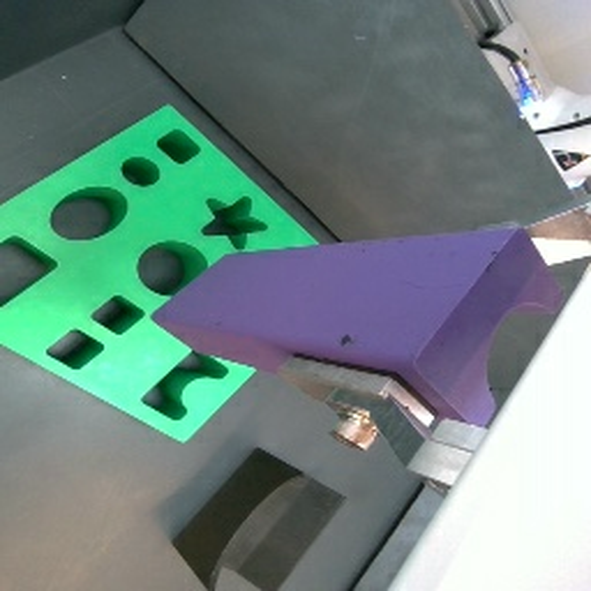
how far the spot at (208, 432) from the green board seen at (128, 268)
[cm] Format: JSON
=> {"result_cm": 20.2}
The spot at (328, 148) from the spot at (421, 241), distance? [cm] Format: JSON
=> {"result_cm": 28.9}
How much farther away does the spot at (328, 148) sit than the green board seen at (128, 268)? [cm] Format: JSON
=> {"result_cm": 8.0}
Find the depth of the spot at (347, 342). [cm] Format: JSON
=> {"result_cm": 12.1}
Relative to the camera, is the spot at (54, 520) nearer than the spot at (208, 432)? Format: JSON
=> {"result": true}
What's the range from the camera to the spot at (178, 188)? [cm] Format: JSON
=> {"result_cm": 34.0}
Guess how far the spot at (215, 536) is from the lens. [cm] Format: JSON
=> {"result_cm": 36.3}
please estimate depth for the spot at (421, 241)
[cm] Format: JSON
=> {"result_cm": 14.6}
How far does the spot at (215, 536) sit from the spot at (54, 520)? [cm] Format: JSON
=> {"result_cm": 11.8}
